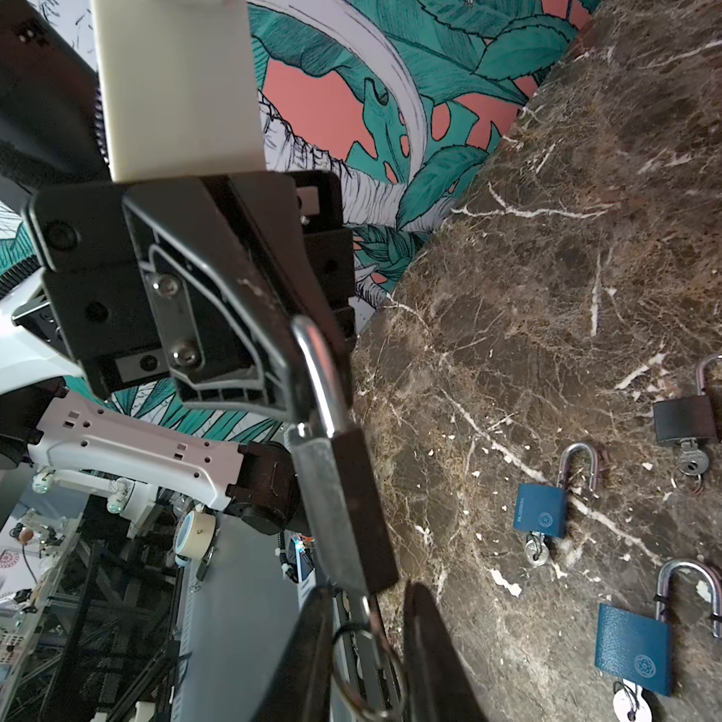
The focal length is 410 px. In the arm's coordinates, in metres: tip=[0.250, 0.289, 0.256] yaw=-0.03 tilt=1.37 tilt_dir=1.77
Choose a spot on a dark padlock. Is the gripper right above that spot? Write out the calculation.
Dark padlock: at (348, 506)
Going straight down, the gripper lands at: (707, 715)
Error right in the image ≈ 0.029 m, after correcting for the viewing angle (in raw pixels, the point is left of the landing spot)
Error up in the image ≈ 0.002 m
Image right, in the arm's axes = (cos(yaw), sin(yaw)) = (cos(-0.03), sin(-0.03)) = (1.000, -0.030)
Image up, in the arm's axes = (-sin(yaw), cos(yaw)) = (0.030, 1.000)
Move = error right × image right + error up × image up = 0.029 × (1.000, -0.030) + 0.002 × (0.030, 1.000) = (0.029, 0.001) m
Goal = tip + move = (0.250, 0.289) + (0.029, 0.001) = (0.279, 0.290) m
Distance to move = √(0.029² + 0.001²) = 0.029 m
Lined up (within 0.02 m)? 0.029 ≥ 0.02, so no
